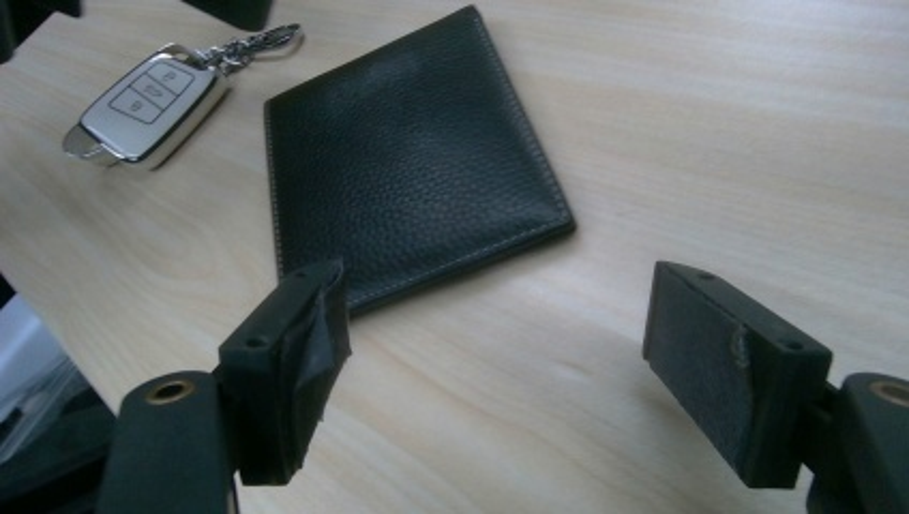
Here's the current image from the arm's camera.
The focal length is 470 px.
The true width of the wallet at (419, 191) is 10.4 cm.
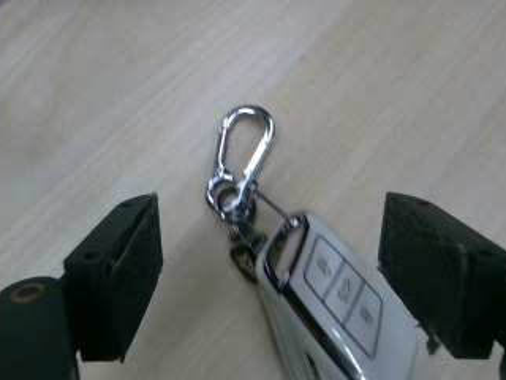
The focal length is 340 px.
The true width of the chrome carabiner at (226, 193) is 1.9 cm.
